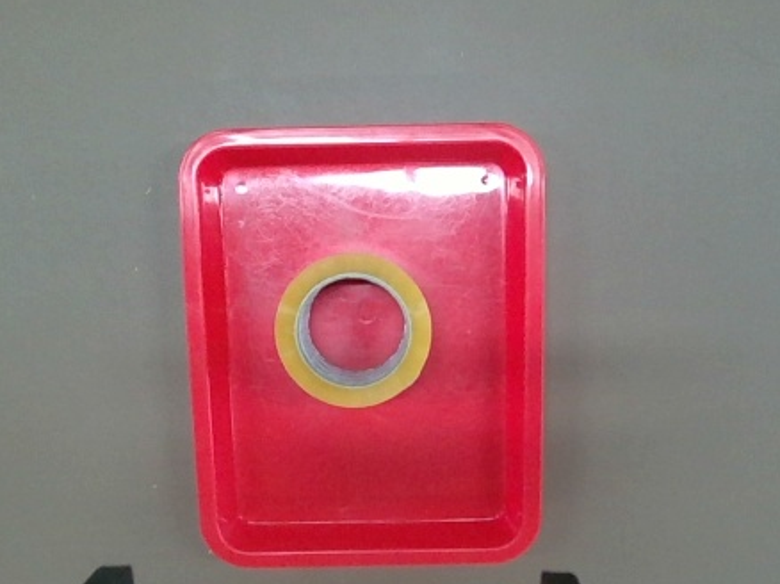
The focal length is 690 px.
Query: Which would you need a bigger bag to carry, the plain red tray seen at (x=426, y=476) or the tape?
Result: the plain red tray
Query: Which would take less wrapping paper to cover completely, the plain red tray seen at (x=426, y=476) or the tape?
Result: the tape
